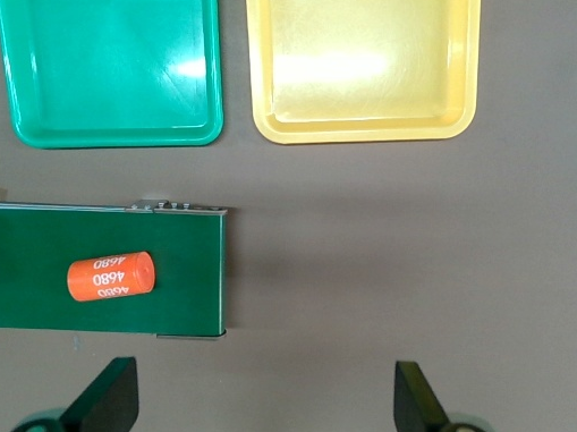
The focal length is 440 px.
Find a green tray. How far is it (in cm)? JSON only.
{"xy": [27, 243], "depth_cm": 50.5}
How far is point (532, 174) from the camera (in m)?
0.559
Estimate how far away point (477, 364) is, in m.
0.612
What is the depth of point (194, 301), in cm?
52.3
